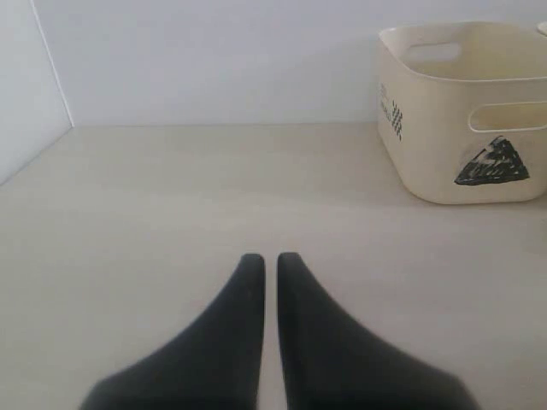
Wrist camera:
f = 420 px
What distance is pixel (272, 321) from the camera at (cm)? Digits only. 11.8
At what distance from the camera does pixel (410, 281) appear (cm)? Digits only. 36.2
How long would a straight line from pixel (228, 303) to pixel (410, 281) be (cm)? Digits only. 31.0
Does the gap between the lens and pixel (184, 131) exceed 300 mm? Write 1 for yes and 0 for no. 1
